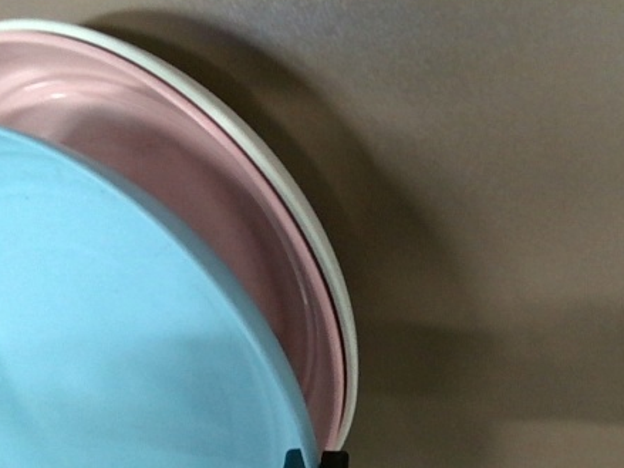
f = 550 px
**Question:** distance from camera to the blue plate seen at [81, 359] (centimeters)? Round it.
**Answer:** I'd estimate 20 centimeters.

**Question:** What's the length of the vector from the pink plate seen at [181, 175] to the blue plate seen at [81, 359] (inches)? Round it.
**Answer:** It's about 3 inches.

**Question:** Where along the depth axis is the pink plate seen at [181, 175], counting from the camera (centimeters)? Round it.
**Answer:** The camera is 18 centimeters from the pink plate seen at [181, 175].

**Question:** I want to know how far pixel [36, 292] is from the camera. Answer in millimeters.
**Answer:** 194 millimeters from the camera.

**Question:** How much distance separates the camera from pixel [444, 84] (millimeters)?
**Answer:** I'd say 145 millimeters.

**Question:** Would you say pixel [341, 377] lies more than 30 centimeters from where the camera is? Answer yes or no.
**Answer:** no

